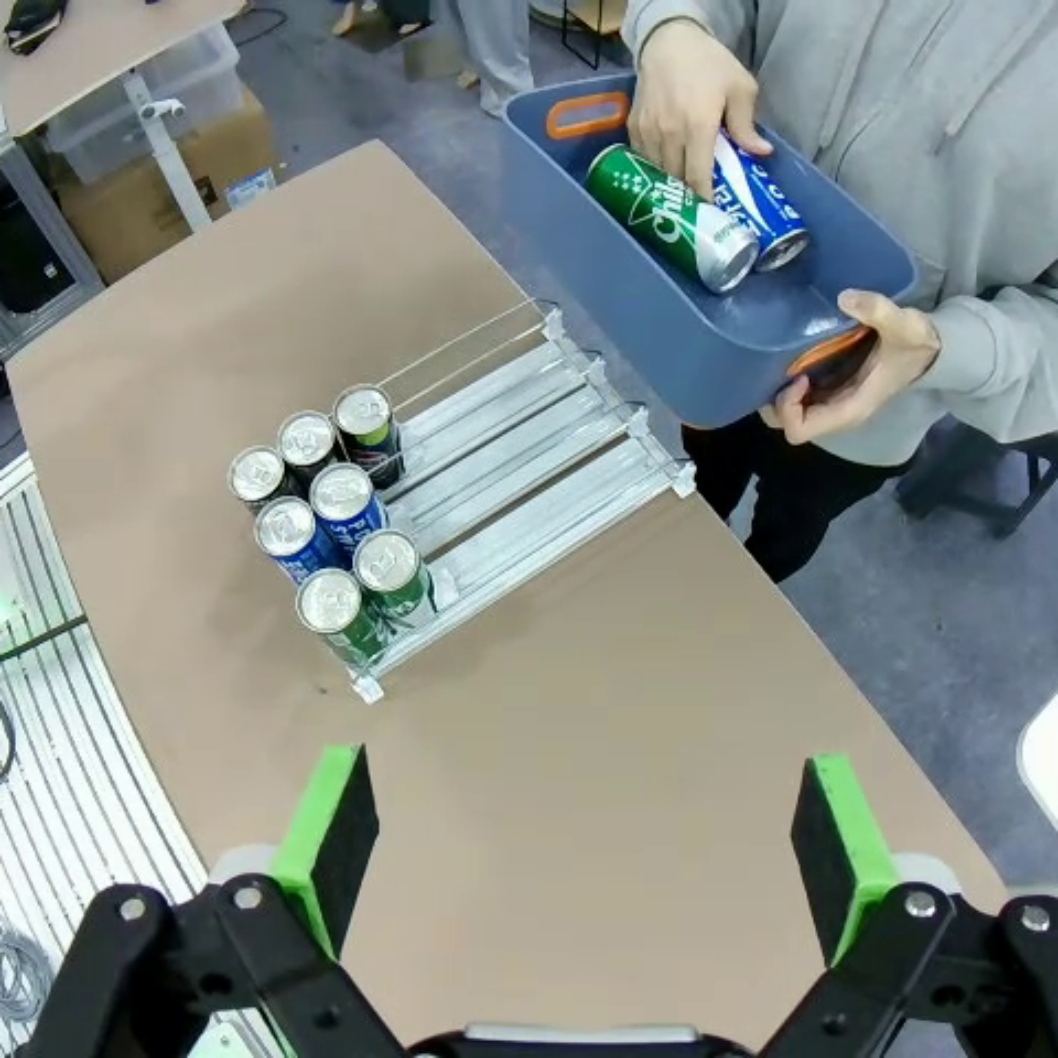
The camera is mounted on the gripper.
Measured from the camera, the farther of the dark can at (x=369, y=430) and the blue bin at (x=717, y=353) is the dark can.
